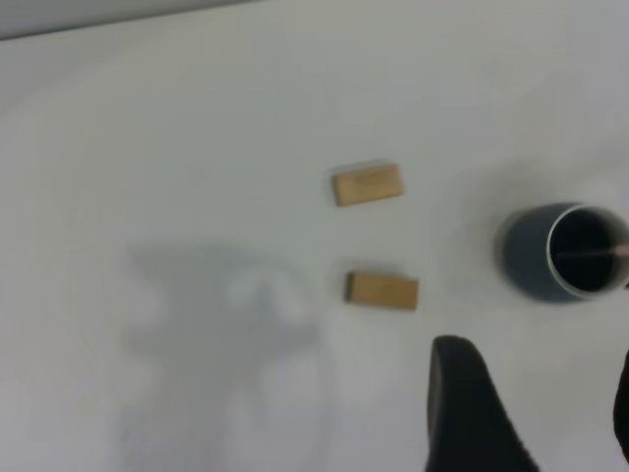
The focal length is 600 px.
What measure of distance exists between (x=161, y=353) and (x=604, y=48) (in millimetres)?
543

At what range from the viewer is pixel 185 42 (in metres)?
0.59

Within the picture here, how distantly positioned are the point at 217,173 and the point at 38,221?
0.17 m

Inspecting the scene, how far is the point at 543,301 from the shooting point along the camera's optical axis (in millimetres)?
593

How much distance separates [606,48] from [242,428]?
0.53 meters

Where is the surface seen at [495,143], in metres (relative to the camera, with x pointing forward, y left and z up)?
(0.611, -0.177, 0.101)

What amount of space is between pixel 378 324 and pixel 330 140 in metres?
0.19

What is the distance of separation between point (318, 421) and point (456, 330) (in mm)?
157

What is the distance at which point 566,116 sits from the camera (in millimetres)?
622

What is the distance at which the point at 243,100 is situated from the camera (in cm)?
58.9

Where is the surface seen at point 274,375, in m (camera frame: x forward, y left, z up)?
(0.563, 0.043, -0.124)

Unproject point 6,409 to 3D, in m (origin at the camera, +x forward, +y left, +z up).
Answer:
(0.538, 0.278, -0.147)

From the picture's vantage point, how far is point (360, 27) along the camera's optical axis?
609 millimetres

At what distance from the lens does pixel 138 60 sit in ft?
1.91

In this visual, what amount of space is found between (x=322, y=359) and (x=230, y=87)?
0.914 feet

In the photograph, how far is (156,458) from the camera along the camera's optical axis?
54.5 cm

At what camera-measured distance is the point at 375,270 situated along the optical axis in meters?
0.58

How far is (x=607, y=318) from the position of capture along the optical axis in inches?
23.67
